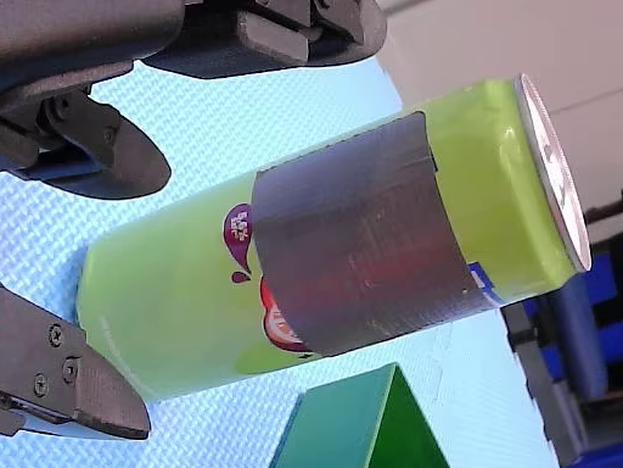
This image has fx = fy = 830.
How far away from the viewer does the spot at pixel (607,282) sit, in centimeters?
231
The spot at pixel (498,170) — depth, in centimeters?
18
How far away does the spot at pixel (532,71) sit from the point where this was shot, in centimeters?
224
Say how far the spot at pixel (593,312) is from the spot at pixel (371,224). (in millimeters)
2277
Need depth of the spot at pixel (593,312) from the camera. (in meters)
2.30
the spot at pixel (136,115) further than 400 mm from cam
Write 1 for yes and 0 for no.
0
